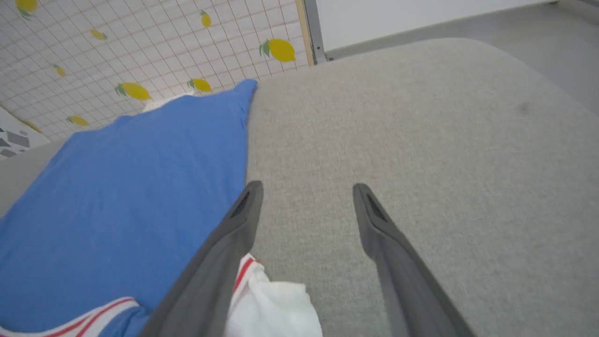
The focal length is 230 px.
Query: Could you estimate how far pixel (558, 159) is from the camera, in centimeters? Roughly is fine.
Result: 18 cm
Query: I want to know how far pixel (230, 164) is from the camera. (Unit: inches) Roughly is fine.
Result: 10 in
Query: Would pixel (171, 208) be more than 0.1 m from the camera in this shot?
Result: yes
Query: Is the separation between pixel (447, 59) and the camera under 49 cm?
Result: yes
